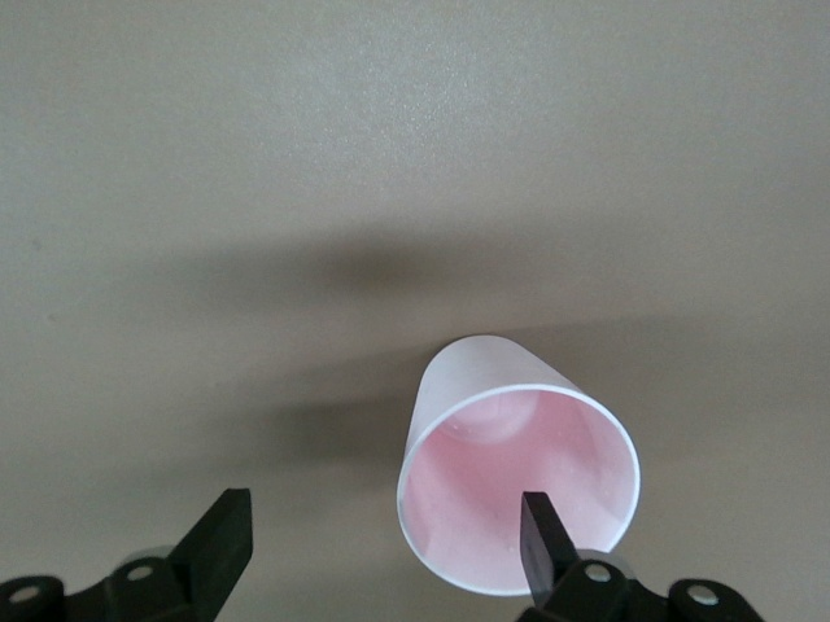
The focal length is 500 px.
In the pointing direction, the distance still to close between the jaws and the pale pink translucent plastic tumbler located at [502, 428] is 0.073 m.
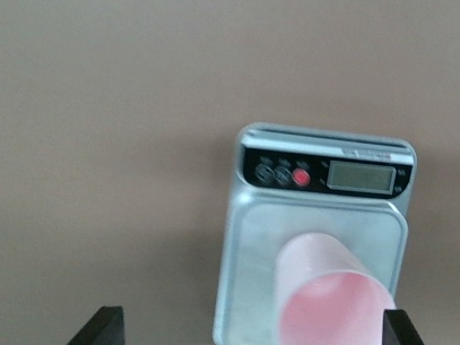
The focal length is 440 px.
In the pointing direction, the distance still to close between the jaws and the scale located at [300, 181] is 0.187 m.
